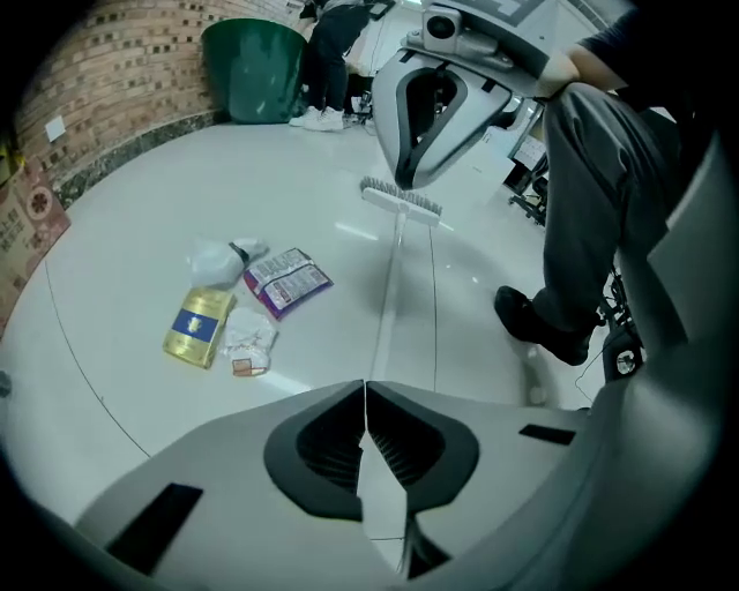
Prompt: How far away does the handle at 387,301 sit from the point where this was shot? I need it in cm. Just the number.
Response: 26.1

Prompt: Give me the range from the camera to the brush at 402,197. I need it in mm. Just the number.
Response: 439

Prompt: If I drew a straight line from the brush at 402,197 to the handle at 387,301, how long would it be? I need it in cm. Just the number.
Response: 33.4

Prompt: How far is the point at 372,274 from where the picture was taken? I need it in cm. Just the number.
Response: 28.3

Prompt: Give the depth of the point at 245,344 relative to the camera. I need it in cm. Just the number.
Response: 16.4

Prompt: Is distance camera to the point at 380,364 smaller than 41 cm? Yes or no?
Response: Yes.

